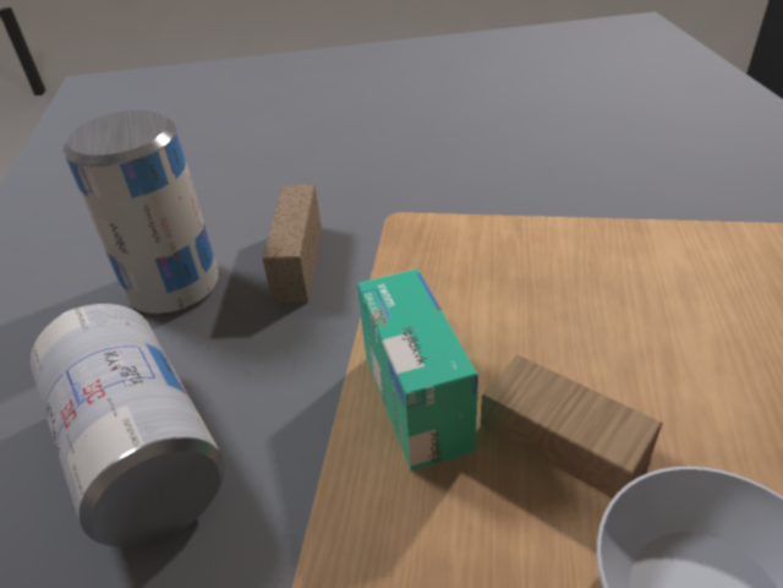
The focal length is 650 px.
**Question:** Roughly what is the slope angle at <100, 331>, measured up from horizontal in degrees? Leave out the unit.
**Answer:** 14

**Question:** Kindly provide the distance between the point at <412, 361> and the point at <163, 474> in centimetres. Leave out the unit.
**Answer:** 12.4

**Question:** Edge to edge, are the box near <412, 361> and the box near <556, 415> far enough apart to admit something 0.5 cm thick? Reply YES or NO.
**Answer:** YES.

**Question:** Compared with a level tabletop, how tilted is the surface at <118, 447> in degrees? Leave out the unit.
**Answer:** 10

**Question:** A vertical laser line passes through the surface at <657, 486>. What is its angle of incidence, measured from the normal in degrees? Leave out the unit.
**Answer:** 70

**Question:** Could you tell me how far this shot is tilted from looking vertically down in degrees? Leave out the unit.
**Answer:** 49

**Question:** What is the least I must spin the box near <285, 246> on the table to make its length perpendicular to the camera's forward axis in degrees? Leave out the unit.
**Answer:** 89

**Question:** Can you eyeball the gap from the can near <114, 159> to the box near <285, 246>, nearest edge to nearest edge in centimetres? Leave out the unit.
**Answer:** 4.3

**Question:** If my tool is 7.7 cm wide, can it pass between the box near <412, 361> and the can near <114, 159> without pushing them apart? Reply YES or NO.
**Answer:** YES.

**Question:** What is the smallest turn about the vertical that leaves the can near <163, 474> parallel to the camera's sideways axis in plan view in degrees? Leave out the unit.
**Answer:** 56

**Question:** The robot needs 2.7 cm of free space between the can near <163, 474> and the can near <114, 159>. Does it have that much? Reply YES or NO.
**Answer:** YES.

